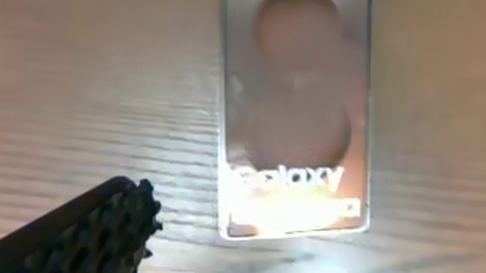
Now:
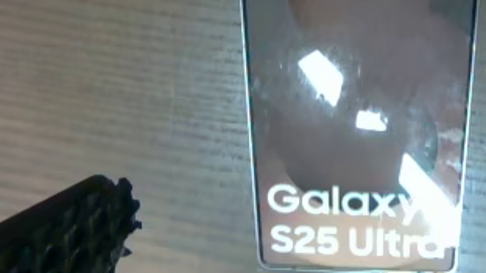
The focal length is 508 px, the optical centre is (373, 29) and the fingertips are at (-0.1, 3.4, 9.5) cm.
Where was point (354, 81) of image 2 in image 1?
[297, 88]
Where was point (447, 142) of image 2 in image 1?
[359, 127]
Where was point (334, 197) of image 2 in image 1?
[281, 174]
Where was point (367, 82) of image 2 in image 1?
[306, 88]
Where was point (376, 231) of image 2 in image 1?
[311, 198]
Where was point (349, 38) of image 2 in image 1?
[293, 59]
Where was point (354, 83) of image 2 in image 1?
[297, 89]
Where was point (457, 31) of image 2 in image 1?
[360, 52]
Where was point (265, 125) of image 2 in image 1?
[235, 123]
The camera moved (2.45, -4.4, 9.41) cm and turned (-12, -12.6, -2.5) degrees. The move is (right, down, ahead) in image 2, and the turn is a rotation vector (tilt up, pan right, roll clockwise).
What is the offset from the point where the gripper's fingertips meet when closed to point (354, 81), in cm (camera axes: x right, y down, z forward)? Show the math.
Same point in image 1: (297, 88)
Lens distortion: small
Corrected for the turn = (297, 88) rotated by (12, 12.6, 2.5) degrees = (410, -20)
Shift in y = -20 − 81 = -101 px
Pixels from centre = -20 − 29 = -49 px
Depth = (focal length × move down − pixels from centre × move ahead) ÷ shift = (508 × (-4.4) − (-49) × 9.41) ÷ (-101) = (-2235.2 − (-461.09)) ÷ (-101) = -1774.11 ÷ (-101) = 17.6 cm
Right of the camera = (x − centre x) × depth ÷ focal length = (354 − 373) × 17.6 ÷ 508 = -0.7 cm
Down from the camera = (y − centre y) × depth ÷ focal length = (81 − 29) × 17.6 ÷ 508 = 1.8 cm
From the fingertips = (right, down, depth) − fingertips = (-0.7, 1.8, 17.6) − (-0.1, 3.4, 9.5) = (-0.6, -1.6, 8.1) cm
Between the fingers? no
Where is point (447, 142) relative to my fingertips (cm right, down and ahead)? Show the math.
Same point in image 1: (359, 127)
Lens distortion: small
Corrected for the turn = (359, 127) rotated by (12, 12.6, 2.5) degrees = (470, 22)
Shift in y = 22 − 142 = -120 px
Pixels from centre = 22 − 29 = -7 px
Depth = (focal length × move down − pixels from centre × move ahead) ÷ shift = (508 × (-4.4) − (-7) × 9.41) ÷ (-120) = (-2235.2 − (-65.87)) ÷ (-120) = -2169.33 ÷ (-120) = 18.1 cm
Right of the camera = (x − centre x) × depth ÷ focal length = (447 − 373) × 18.1 ÷ 508 = 2.6 cm
Down from the camera = (y − centre y) × depth ÷ focal length = (142 − 29) × 18.1 ÷ 508 = 4.0 cm
From the fingertips = (right, down, depth) − fingertips = (2.6, 4.0, 18.1) − (-0.1, 3.4, 9.5) = (2.7, 0.6, 8.6) cm
Between the fingers? no
